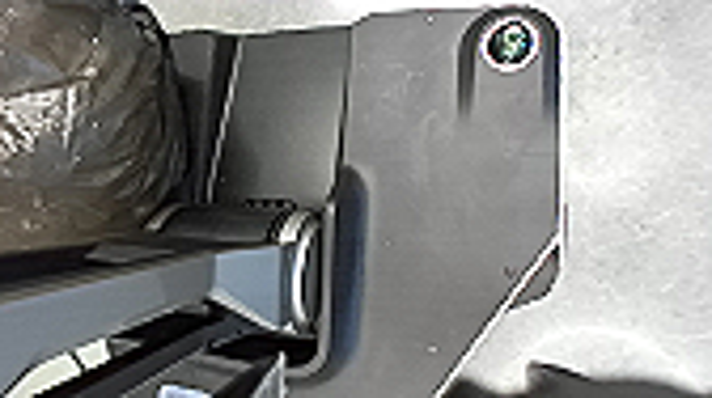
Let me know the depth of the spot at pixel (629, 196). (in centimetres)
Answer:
61.6 centimeters.
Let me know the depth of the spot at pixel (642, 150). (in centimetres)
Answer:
61.1 centimeters.
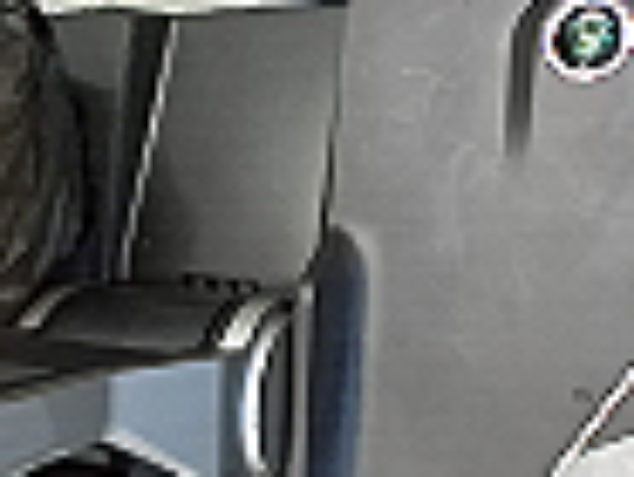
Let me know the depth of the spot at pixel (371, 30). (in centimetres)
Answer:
45.5 centimeters.
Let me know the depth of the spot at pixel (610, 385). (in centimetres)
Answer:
36.2 centimeters.
